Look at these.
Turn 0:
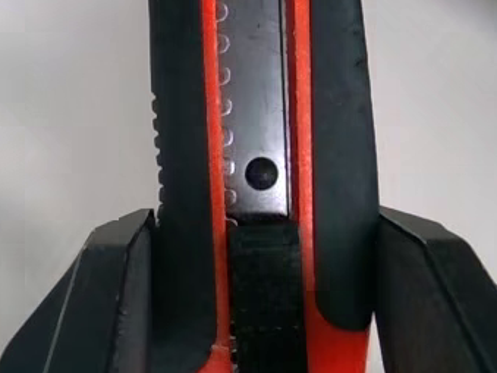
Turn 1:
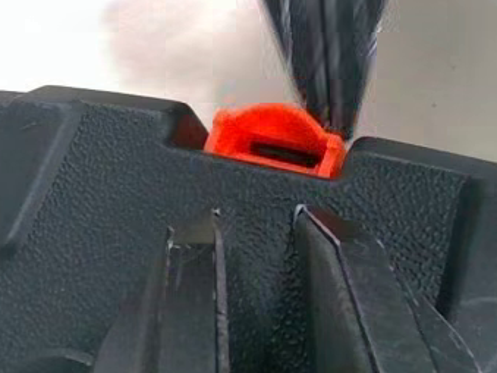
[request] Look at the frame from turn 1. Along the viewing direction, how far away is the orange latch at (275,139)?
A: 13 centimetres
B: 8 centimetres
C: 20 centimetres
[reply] A: 13 centimetres
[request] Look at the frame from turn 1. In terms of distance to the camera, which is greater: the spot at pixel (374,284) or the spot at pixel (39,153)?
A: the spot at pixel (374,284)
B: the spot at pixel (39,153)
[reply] B: the spot at pixel (39,153)
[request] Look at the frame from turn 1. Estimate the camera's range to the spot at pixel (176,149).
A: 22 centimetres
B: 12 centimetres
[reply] B: 12 centimetres
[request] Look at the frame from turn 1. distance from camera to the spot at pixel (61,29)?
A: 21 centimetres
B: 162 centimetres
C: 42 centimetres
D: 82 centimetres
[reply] A: 21 centimetres
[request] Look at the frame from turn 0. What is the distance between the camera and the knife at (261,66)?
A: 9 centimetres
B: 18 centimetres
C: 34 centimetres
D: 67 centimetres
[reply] A: 9 centimetres
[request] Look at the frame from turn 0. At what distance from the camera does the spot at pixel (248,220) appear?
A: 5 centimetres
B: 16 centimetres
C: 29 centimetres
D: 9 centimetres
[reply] D: 9 centimetres
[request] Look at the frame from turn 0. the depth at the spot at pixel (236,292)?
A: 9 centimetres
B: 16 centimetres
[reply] A: 9 centimetres
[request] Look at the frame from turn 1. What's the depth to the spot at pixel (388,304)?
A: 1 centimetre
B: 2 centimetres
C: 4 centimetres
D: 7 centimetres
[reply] D: 7 centimetres
